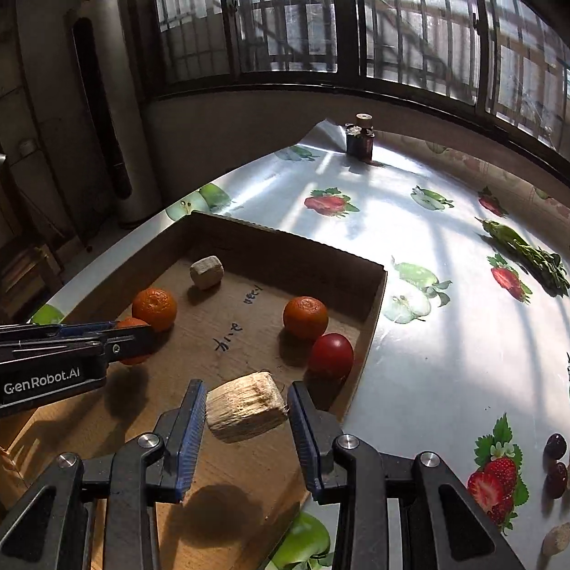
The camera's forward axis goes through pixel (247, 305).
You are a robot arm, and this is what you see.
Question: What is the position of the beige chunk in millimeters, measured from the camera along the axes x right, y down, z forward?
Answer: (-32, -35, 234)

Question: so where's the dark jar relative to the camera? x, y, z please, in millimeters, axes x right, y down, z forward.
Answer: (230, -344, 446)

